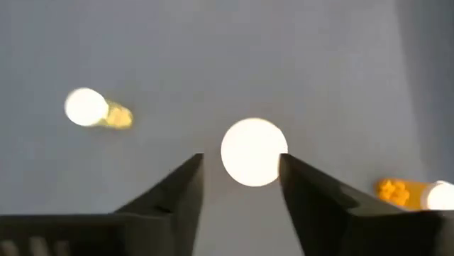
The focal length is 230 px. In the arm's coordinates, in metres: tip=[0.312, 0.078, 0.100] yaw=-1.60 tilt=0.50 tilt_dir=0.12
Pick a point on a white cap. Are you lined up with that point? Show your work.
White cap: at (253, 151)
Where the gripper would land: (247, 163)
Error right in the image ≈ 0.004 m
Error up in the image ≈ 0.008 m
Image right, in the arm's axes = (cos(yaw), sin(yaw)) = (cos(-1.60), sin(-1.60)) = (-0.029, -1.000)
Image up, in the arm's axes = (-sin(yaw), cos(yaw)) = (1.000, -0.029)
Move = error right × image right + error up × image up = 0.004 × (-0.029, -1.000) + 0.008 × (1.000, -0.029) = (0.008, -0.004) m
Target = tip + move = (0.312, 0.078) + (0.008, -0.004) = (0.320, 0.074) m
Distance to move = √(0.008² + (-0.004)²) = 0.009 m
Lined up (within 0.02 m)? 0.009 < 0.02, so yes
